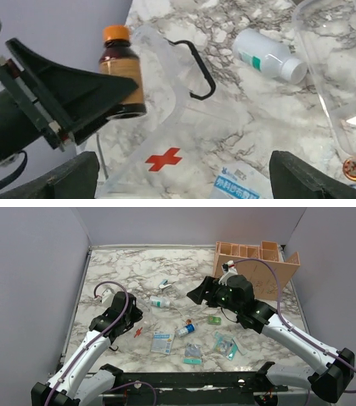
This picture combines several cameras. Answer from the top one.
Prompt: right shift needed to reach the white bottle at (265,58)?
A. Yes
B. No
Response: A

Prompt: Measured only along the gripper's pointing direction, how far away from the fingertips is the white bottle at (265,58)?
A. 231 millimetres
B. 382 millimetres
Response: A

